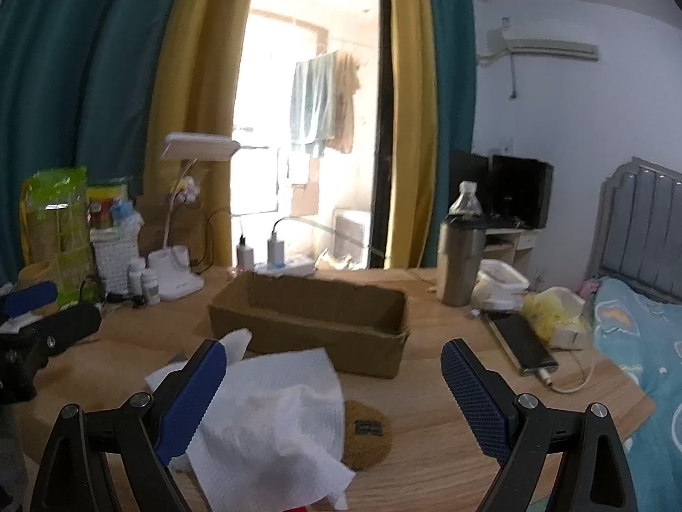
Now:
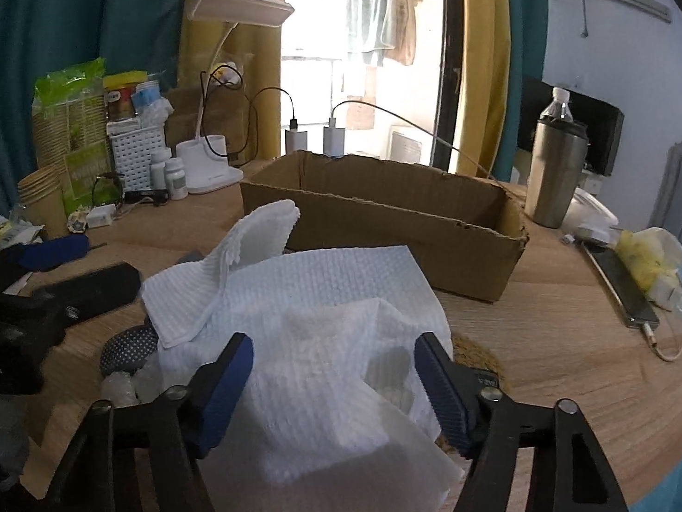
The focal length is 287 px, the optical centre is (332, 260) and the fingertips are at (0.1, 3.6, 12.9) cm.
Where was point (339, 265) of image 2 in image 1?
[278, 365]
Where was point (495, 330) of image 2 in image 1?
[392, 396]
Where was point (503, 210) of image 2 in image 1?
[403, 307]
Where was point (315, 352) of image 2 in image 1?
[266, 414]
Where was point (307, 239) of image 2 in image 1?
[256, 345]
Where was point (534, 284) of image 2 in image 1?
[432, 359]
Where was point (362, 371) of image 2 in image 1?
[292, 422]
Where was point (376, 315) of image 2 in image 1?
[300, 394]
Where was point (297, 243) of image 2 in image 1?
[250, 348]
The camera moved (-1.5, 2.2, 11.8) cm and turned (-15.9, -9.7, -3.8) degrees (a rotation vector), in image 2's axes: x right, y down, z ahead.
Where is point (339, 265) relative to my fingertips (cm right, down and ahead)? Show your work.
Match in image 1: (278, 365)
Lens distortion: too large to triangulate
Estimated depth: about 18.8 cm
Right of the camera = (x - centre x) * depth / focal length = (339 - 332) * 18.8 / 287 = 0.5 cm
Down from the camera = (y - centre y) * depth / focal length = (265 - 260) * 18.8 / 287 = 0.3 cm
Offset = (right, down, depth) - fingertips = (0.5, 0.3, 18.8) - (0.1, 3.6, 12.9) = (0.4, -3.3, 5.9) cm
Between the fingers? no
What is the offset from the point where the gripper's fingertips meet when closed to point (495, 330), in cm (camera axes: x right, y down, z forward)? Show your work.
Match in image 1: (392, 396)
Lens distortion: too large to triangulate
Estimated depth: about 19.5 cm
Right of the camera: about 12.9 cm
Down from the camera: about 5.5 cm
Offset = (right, down, depth) - fingertips = (12.9, 5.5, 19.5) - (0.1, 3.6, 12.9) = (12.8, 1.9, 6.6) cm
Between the fingers? no
